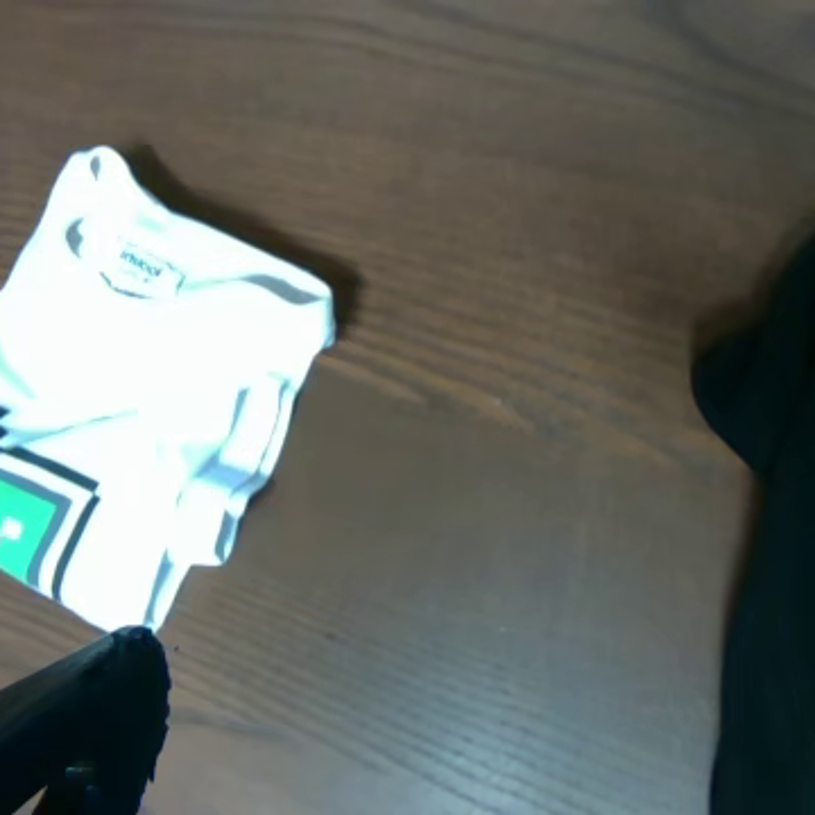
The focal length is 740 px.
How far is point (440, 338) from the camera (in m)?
0.394
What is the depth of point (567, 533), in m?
0.364
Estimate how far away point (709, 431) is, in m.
0.363
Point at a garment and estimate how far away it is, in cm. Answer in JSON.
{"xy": [80, 440], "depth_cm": 36.7}
